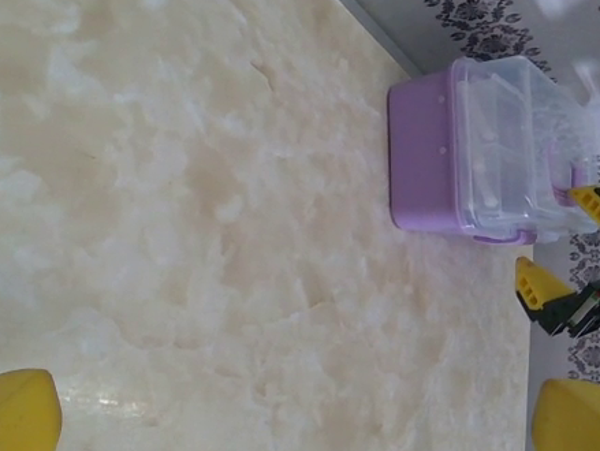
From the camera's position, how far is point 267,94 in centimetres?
38.4

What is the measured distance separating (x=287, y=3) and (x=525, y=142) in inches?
9.17

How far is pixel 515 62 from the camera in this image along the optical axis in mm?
450

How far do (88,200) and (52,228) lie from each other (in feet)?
0.08

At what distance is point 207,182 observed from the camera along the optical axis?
0.34m

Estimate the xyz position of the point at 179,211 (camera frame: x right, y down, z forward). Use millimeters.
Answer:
(-71, -9, 319)

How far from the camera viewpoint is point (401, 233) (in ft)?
1.70

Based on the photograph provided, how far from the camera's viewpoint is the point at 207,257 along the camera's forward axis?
33.3 centimetres

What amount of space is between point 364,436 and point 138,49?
1.131 feet

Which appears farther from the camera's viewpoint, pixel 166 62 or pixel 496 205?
pixel 496 205

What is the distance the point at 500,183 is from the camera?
45.1cm

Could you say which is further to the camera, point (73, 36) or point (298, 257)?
point (298, 257)

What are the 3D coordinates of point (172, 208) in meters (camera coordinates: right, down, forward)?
(-0.075, -0.010, 0.315)

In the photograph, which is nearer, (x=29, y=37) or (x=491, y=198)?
(x=29, y=37)

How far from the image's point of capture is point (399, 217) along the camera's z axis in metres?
0.50

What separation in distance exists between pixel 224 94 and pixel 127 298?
146mm

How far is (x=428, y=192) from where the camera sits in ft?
1.54

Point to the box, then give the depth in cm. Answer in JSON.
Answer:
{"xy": [487, 153], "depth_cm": 45.0}
